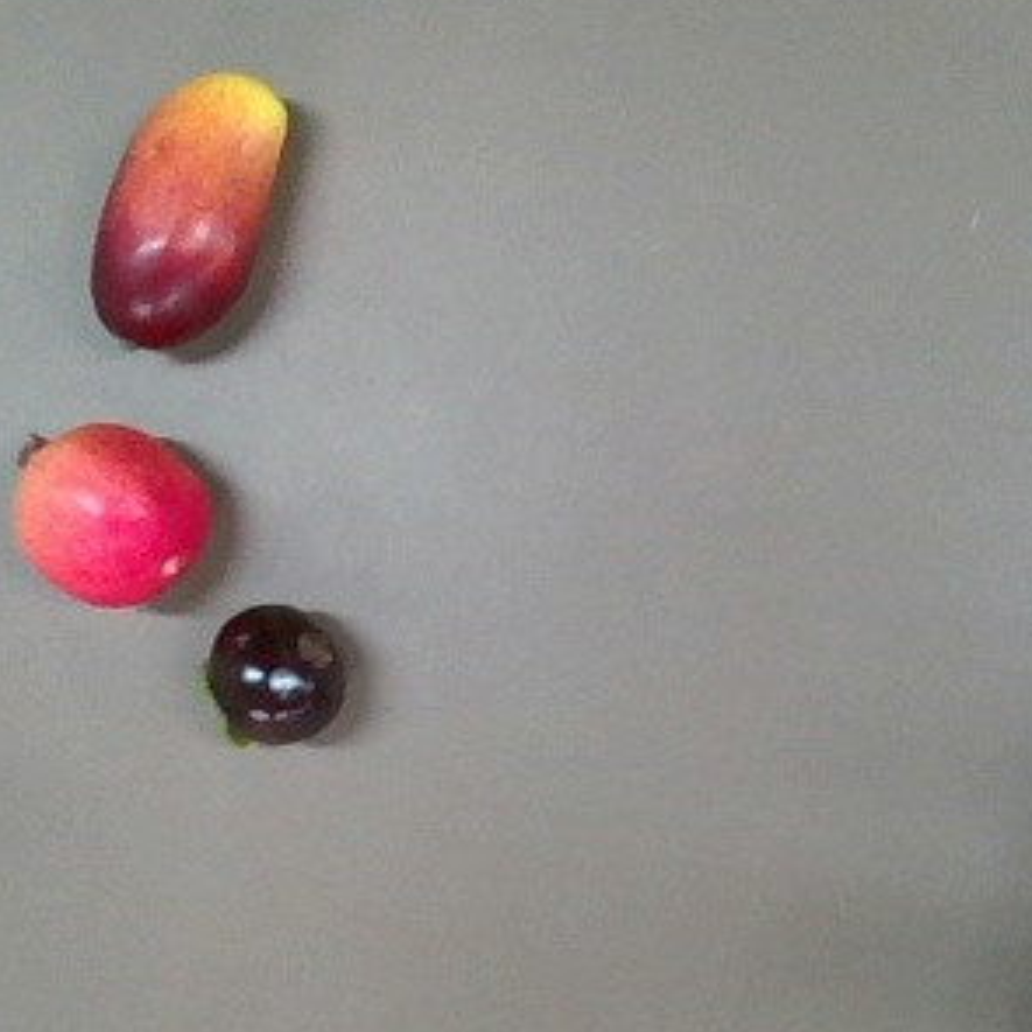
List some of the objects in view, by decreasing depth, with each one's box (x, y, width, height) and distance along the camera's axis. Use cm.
red apple: [14, 423, 199, 186]; 55.8 cm
red yellow mango: [91, 73, 196, 277]; 55.6 cm

